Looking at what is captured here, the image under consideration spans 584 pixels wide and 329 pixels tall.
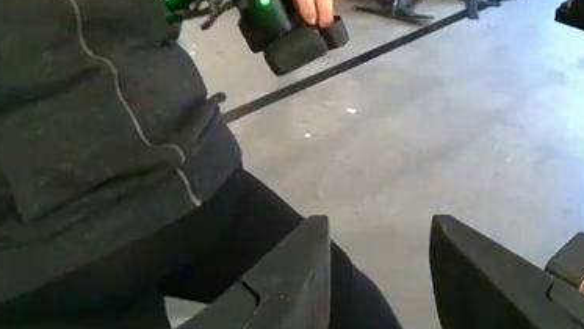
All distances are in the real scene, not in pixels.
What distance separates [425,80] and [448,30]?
20.63 inches

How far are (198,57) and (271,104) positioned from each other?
58.2 centimetres

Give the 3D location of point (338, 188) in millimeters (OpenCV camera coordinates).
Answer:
(161, 80, 1695)

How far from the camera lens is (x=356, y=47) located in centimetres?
245.4

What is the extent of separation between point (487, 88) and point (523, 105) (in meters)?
0.181

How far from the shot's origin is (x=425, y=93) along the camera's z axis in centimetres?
209.6

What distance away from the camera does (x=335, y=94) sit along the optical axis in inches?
84.23

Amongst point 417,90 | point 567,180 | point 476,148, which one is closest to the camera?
point 567,180

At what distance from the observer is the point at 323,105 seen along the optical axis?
6.839 feet

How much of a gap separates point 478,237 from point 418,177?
5.444ft

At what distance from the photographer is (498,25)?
251.8 cm

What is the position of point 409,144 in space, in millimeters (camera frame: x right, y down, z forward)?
(435, -73, 1838)

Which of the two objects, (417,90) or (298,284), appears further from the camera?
(417,90)

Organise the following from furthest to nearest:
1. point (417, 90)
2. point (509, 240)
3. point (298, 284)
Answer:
point (417, 90) → point (509, 240) → point (298, 284)

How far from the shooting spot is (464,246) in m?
0.085

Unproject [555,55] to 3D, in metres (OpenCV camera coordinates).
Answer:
(1.228, -0.508, 2.250)

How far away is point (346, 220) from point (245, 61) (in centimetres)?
113.0

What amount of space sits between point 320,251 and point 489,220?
1570 mm

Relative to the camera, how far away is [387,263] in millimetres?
1438

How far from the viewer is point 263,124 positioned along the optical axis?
202.3 centimetres

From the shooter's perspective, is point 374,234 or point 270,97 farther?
point 270,97

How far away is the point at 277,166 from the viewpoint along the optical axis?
1811mm

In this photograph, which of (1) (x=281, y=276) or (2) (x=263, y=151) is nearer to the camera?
(1) (x=281, y=276)
